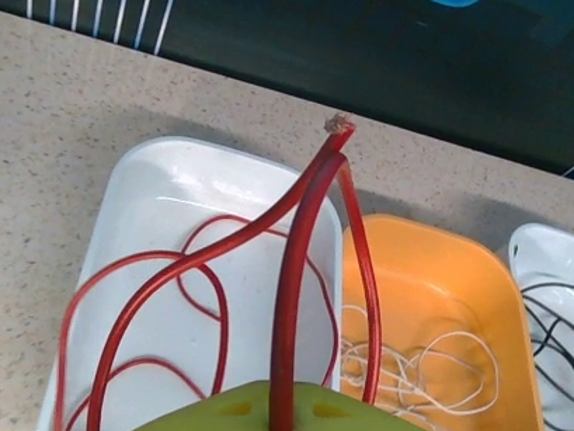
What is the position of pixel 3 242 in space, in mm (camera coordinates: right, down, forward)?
(-191, 18, 362)

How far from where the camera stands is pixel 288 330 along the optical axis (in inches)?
3.09

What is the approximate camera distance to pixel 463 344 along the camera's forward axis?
1.518ft

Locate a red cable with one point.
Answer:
[305, 228]

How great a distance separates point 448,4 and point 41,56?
344mm

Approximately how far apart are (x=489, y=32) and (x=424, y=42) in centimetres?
5.7

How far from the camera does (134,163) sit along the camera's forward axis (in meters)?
0.366

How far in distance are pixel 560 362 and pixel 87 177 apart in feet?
1.453

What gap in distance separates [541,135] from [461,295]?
0.248 metres

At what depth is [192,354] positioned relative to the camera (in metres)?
0.374

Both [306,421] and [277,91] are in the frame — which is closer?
[306,421]

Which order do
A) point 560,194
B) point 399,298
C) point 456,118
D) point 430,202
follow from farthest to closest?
point 560,194 > point 456,118 > point 430,202 > point 399,298

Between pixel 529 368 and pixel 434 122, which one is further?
pixel 434 122

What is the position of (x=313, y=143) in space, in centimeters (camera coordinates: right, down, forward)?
(2.5, -6.8, 52.1)

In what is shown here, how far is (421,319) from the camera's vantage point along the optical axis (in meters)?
0.464

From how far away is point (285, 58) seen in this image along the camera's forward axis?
0.509m

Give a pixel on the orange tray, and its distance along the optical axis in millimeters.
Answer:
(497,284), 445 millimeters

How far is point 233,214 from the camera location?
1.430 feet

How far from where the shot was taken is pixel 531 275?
53.2cm
